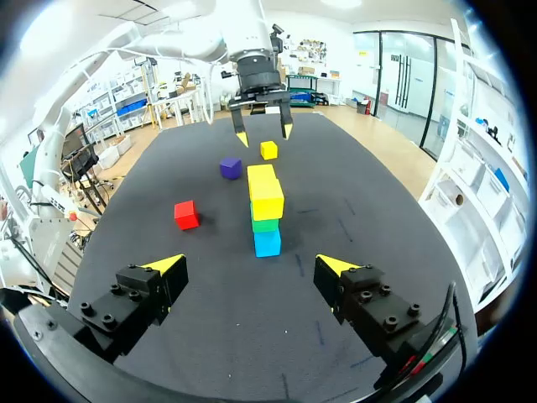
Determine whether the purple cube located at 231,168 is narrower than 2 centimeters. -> no
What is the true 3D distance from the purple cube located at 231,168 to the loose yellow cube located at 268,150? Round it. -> approximately 11 centimeters
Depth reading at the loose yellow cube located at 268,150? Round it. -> approximately 38 centimeters
